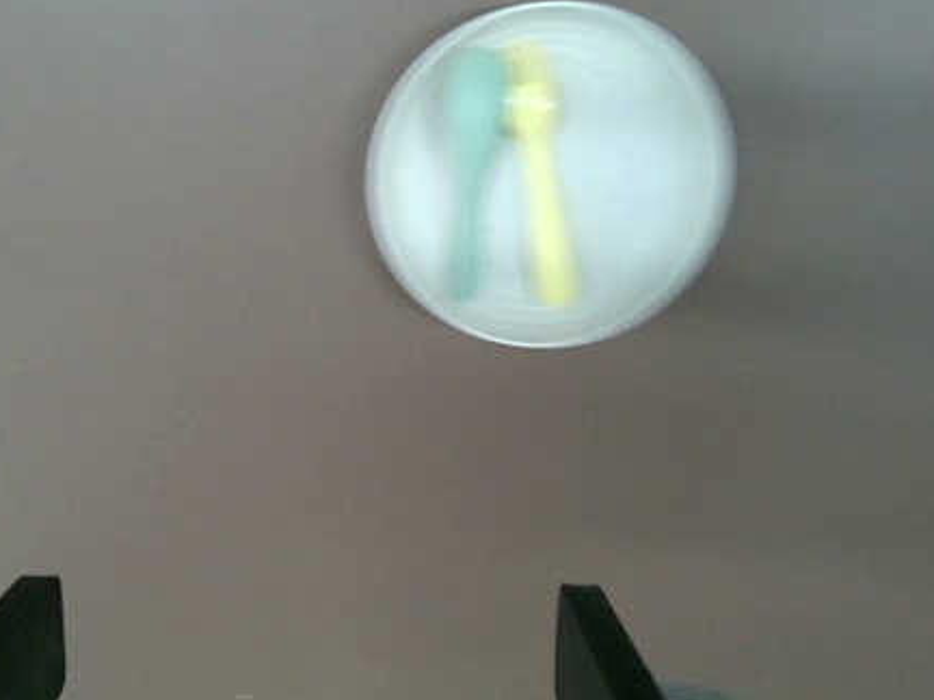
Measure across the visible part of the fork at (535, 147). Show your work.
Real size ~ 15.7 cm
Edges: (523, 41), (553, 305)
Apparent size = sqrt((553 - 523)**2 + (305 - 41)**2) = 266 px
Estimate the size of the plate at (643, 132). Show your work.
Real size ~ 21.5 cm
Edges: (366, 173), (734, 173)
Apparent size = 734 - 366 = 368 px
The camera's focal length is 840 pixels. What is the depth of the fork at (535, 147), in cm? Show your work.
Distance = focal length * real size / apparent size = 840 * 15.7 / 266 = 49.6 cm
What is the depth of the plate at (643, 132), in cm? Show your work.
Distance = focal length * real size / apparent size = 840 * 21.5 / 368 = 49.1 cm
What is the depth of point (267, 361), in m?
0.554
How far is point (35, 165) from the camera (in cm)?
52.3
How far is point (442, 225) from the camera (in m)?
0.512
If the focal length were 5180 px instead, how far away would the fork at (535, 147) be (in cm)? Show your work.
Distance = focal length * real size / apparent size = 5180 * 15.7 / 266 = 305.7 cm
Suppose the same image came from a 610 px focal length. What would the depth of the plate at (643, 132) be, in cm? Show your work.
Distance = focal length * real size / apparent size = 610 * 21.5 / 368 = 35.6 cm
